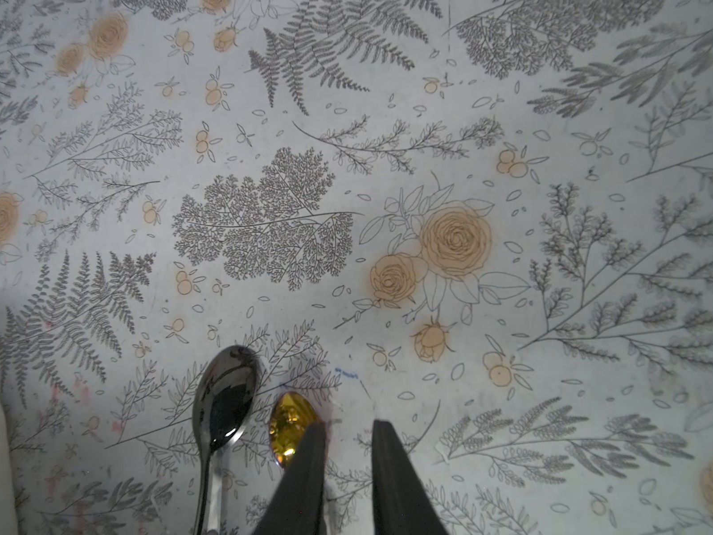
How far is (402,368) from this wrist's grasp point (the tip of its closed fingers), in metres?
0.079

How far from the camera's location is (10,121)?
0.836 feet

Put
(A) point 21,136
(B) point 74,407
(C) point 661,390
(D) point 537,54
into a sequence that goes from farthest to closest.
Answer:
(A) point 21,136
(B) point 74,407
(D) point 537,54
(C) point 661,390

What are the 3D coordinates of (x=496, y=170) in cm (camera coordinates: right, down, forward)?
(8.0, -5.2, 17.5)

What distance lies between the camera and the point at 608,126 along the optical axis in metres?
0.167

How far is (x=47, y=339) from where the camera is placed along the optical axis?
0.710ft

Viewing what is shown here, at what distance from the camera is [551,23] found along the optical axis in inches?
7.11

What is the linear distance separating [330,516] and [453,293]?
133 millimetres

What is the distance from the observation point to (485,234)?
0.171 m

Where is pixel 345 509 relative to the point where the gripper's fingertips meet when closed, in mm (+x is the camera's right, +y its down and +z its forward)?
(-4, 73, 69)

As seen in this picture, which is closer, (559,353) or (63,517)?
(559,353)

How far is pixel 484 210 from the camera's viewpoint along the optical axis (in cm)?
17.3

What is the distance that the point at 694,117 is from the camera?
0.526 feet

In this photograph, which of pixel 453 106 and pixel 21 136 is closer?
pixel 453 106

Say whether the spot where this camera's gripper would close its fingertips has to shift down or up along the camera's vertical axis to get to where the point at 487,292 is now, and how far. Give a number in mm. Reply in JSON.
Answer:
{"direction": "up", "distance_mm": 38}

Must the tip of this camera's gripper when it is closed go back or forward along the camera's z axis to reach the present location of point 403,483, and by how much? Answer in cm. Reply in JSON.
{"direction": "back", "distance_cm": 2.6}

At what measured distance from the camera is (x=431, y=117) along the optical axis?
0.186m

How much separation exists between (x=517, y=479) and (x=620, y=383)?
6.7 cm

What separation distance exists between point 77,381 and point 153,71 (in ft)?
0.739

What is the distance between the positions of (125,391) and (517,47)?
0.324 m

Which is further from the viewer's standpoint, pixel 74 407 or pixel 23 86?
pixel 23 86

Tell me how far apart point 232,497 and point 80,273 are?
187 millimetres

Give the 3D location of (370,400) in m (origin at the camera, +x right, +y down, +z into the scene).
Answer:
(0.007, 0.070, 0.170)

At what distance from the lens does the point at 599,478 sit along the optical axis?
14.6 cm

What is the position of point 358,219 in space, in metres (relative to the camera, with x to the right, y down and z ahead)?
(0.001, -0.028, 0.185)

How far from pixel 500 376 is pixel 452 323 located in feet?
0.111

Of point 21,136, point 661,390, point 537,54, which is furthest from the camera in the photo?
point 21,136
